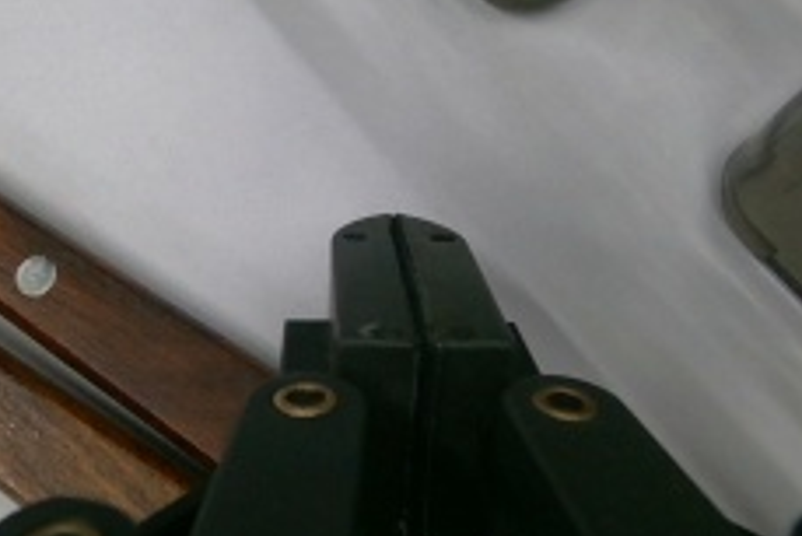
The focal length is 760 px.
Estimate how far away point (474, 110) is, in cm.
12.1
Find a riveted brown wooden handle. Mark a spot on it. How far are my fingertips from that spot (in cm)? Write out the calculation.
Where the fingertips would meet: at (374, 265), depth ≈ 11.2 cm
Riveted brown wooden handle: at (176, 376), depth ≈ 9.9 cm
Ahead = object depth - fingertip depth = 9.9 - 11.2 = -1.3 cm
Right of the fingertips ≈ -2.7 cm
Down from the fingertips ≈ 1.4 cm
Straight-line distance = √(ahead² + right² + down²) = √((-1.3)² + (-2.7)² + 1.4²) = 3.3 cm
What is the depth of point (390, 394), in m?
0.072
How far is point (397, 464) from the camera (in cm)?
7.3
